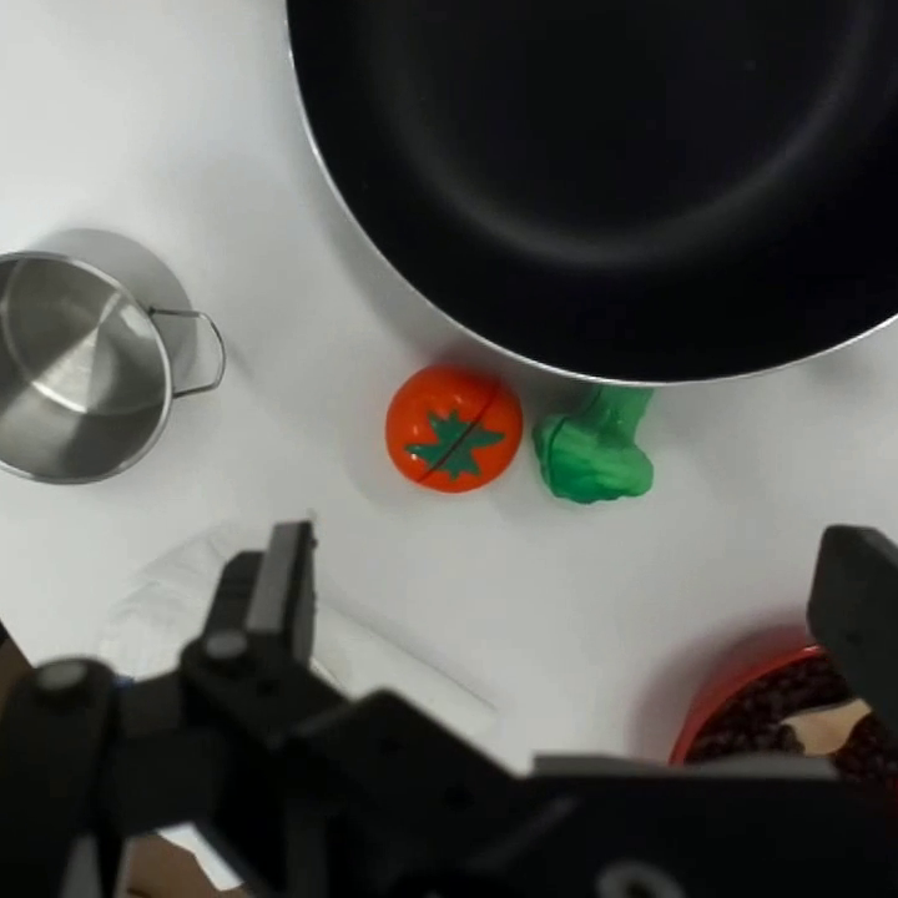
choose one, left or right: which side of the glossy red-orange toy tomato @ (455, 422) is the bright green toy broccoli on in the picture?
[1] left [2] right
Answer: 2
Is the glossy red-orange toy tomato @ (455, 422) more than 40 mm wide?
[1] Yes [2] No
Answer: 1
